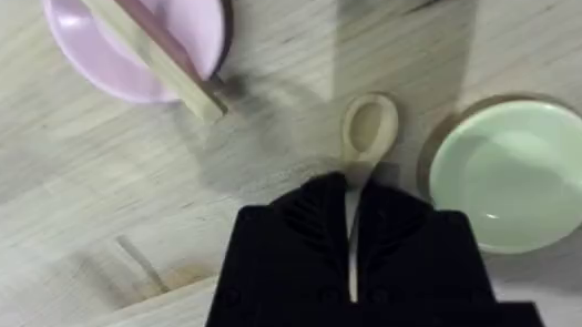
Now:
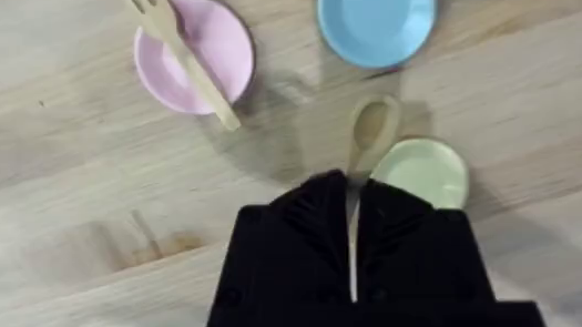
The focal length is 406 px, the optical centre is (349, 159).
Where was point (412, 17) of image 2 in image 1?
out of view
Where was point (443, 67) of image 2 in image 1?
out of view
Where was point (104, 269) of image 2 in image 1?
[106, 307]
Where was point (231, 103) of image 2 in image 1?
[202, 81]
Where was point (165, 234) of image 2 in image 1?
[165, 263]
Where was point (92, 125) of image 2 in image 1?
[36, 134]
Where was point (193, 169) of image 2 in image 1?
[178, 178]
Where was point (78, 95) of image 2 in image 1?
[5, 95]
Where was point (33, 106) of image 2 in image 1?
out of view
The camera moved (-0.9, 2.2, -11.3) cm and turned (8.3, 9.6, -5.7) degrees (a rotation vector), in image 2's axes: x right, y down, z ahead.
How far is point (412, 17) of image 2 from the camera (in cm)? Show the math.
In image 1: out of view, so can't triangulate
Depth ≈ 27.9 cm
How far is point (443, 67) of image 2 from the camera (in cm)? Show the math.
In image 1: out of view, so can't triangulate
Depth ≈ 29.6 cm
